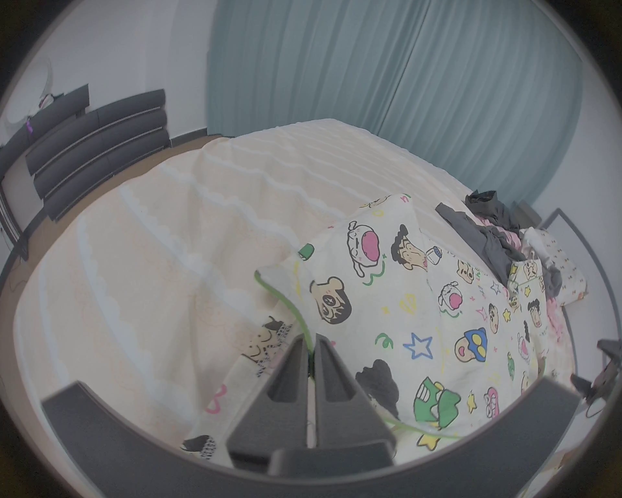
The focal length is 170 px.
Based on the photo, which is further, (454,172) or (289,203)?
(454,172)

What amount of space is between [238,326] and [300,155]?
0.329 meters

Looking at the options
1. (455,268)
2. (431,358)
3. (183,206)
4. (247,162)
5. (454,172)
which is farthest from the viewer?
(454,172)

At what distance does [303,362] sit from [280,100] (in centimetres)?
165.1

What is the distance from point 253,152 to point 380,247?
282 millimetres

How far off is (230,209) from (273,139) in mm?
301

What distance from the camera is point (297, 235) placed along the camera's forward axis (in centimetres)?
16.8

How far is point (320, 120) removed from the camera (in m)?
0.786

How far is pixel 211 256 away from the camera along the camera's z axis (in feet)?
0.420

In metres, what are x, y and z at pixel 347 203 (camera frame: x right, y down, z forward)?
(0.053, -0.065, 0.234)

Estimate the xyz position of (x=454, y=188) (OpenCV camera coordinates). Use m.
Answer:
(0.628, -0.258, 0.566)

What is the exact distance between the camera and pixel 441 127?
2.804 ft

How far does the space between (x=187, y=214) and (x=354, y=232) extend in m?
0.175

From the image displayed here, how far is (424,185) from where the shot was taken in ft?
1.376

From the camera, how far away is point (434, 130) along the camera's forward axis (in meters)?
0.892

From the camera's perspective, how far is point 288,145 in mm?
355

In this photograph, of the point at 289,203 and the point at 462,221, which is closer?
the point at 289,203

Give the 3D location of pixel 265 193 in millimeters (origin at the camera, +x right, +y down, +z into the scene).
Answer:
(-56, -70, 203)

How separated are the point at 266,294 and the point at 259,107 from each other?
5.581 feet

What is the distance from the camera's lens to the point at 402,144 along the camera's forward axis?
3.470 feet

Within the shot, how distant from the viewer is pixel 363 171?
1.132 feet

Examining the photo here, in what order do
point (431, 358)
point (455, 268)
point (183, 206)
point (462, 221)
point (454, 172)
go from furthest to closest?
point (454, 172)
point (462, 221)
point (455, 268)
point (183, 206)
point (431, 358)

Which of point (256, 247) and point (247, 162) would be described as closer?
point (256, 247)
